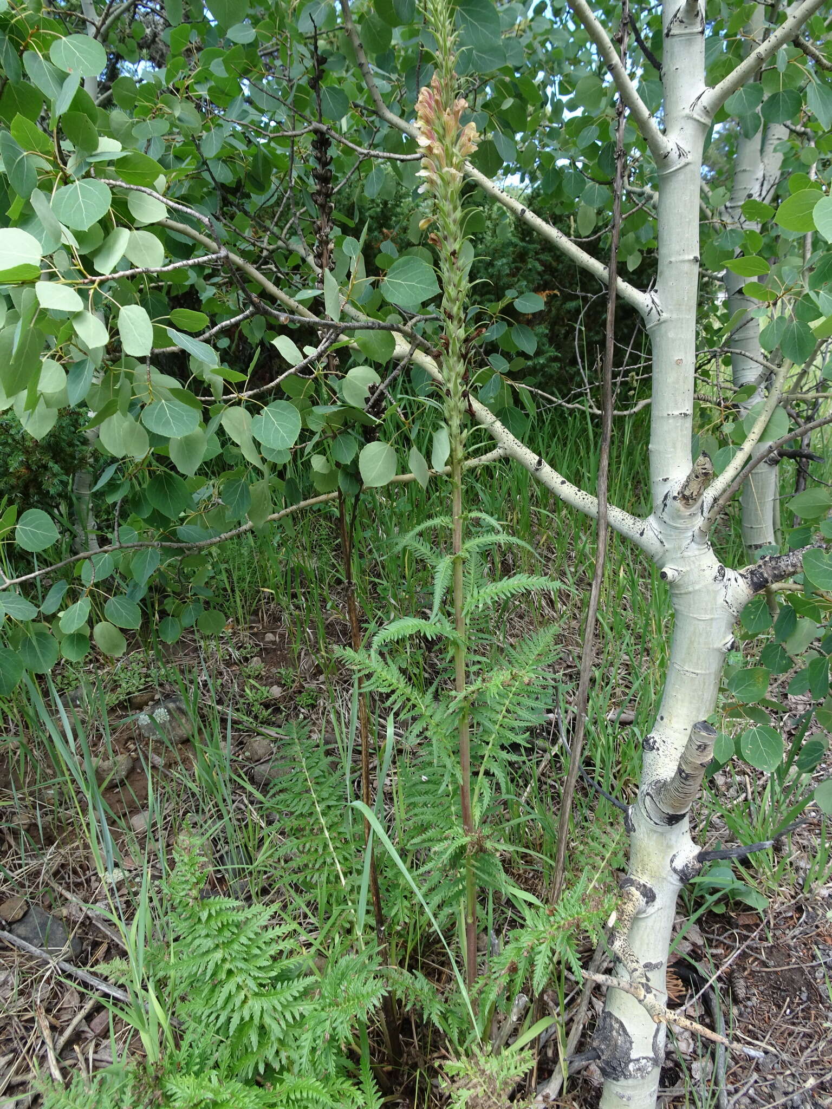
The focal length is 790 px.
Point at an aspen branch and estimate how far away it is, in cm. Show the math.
Location: (475, 406)
Opposite edges: (160, 220), (661, 548)
Span in the image = √((661 − 160)² + (548 − 220)²) = 599 px
Real span ≈ 63.4 cm
Distance = focal length × real span ÷ span in the image = 790 × 63.4 ÷ 599 = 83.6 cm
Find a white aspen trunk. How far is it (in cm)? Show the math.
Location: (748, 331)
Opposite edges: (752, 548), (756, 11)
Span in the image = √((756 − 752)² + (548 − 11)²) = 537 px
Real span ≈ 90.7 cm
Distance = focal length × real span ÷ span in the image = 790 × 90.7 ÷ 537 = 133.4 cm
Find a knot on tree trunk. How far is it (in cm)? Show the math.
Location: (683, 778)
Opposite edges: (657, 824), (711, 726)
Span in the image = √((711 − 657)² + (824 − 726)²) = 112 px
Real span ≈ 9.9 cm
Distance = focal length × real span ÷ span in the image = 790 × 9.9 ÷ 112 = 69.8 cm
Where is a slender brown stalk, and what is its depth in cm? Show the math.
Location: (365, 768)
Opposite edges: (338, 493), (391, 1060)
Span in the image = √((391 − 338)² + (1060 − 493)²) = 569 px
Real span ≈ 54.3 cm
Distance = focal length × real span ÷ span in the image = 790 × 54.3 ÷ 569 = 75.4 cm
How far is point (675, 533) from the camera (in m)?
0.755
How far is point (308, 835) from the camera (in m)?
0.838
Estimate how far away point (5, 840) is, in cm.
107.5
